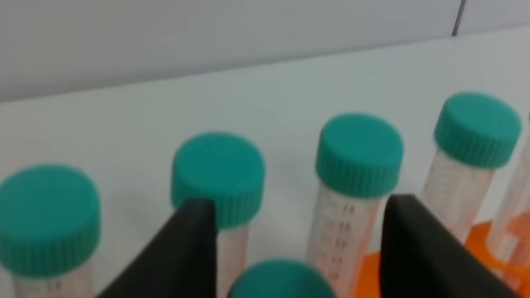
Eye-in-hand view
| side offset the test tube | Left by 0.4 cm |
